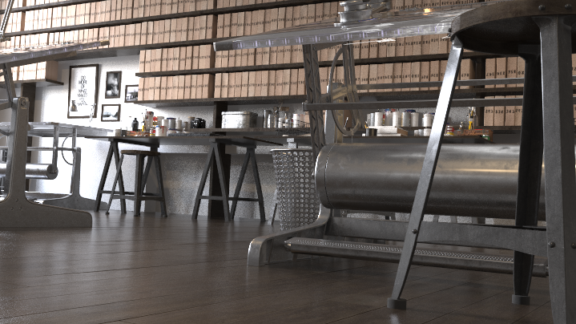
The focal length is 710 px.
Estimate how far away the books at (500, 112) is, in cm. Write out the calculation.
Opposite edges: (499, 95), (499, 126)
Physical size ~ 21.9 cm
Size in the image = 126 - 95 = 31 px
Depth = focal length * physical size / size in the image = 710 * 21.9 / 31 = 501.6 cm
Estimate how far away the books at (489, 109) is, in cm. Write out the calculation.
Opposite edges: (489, 96), (488, 126)
Physical size ~ 22.1 cm
Size in the image = sqrt((489 - 488)**2 + (126 - 96)**2) = 30 px
Depth = focal length * physical size / size in the image = 710 * 22.1 / 30 = 523.0 cm
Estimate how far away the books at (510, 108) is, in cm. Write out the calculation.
Opposite edges: (510, 95), (509, 126)
Physical size ~ 22.0 cm
Size in the image = sqrt((510 - 509)**2 + (126 - 95)**2) = 31 px
Depth = focal length * physical size / size in the image = 710 * 22.0 / 31 = 503.9 cm
